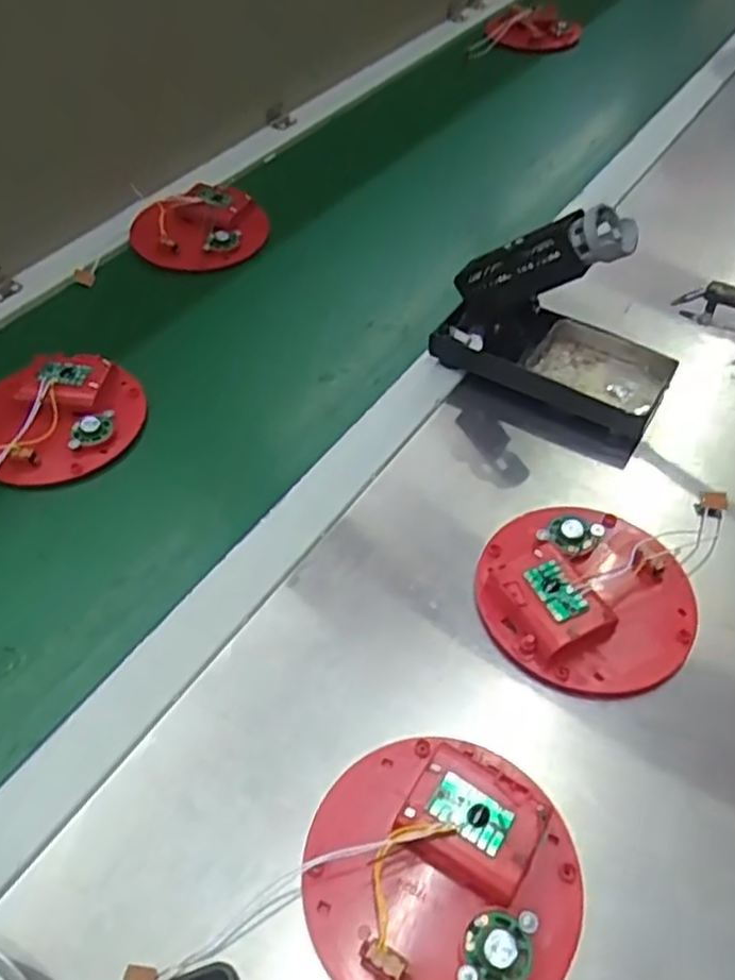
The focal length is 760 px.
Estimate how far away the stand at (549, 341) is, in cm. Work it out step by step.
Edge pixels: (458, 273), (675, 372)
Real size ≈ 16.6 cm
Apparent size = √((675 − 458)² + (372 − 273)²) = 239 px
Distance from the camera = focal length × real size / apparent size = 760 × 16.6 / 239 = 52.8 cm
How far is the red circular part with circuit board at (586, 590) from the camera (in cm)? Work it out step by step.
Edge pixels: (474, 598), (696, 598)
Real size ≈ 12.7 cm
Apparent size = 696 − 474 = 222 px
Distance from the camera = focal length × real size / apparent size = 760 × 12.7 / 222 = 43.5 cm
